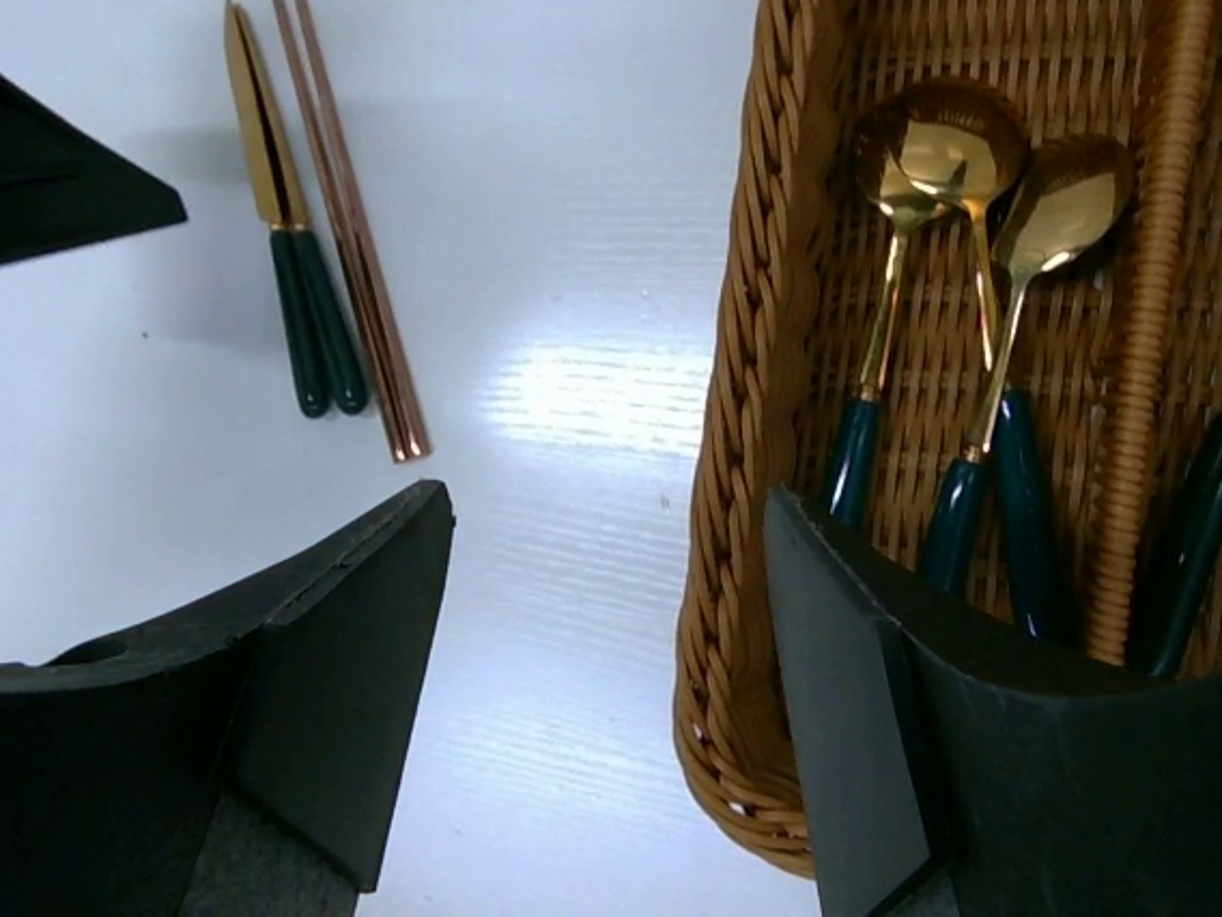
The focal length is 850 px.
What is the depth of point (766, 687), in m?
0.257
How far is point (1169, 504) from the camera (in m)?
0.238
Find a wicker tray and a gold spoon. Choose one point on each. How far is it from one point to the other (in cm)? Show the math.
Wicker tray: pixel (1130, 11), depth: about 25.2 cm
Gold spoon: pixel (1078, 184), depth: about 24.3 cm
Offset in the image plane: about 5.8 cm
Depth offset = 25.2 - 24.3 = 0.9 cm
Distance = sqrt(offset in the image plane^2 + depth offset^2) = sqrt(5.8^2 + 0.9^2) = 5.9 cm
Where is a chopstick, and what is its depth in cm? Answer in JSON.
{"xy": [399, 405], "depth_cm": 33.3}
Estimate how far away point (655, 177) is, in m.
0.305
